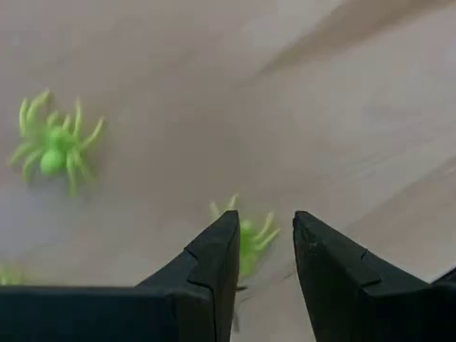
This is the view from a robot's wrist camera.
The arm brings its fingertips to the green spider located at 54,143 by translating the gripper 7.3 centimeters to the left, 3.0 centimeters up and 0.3 centimeters forward.
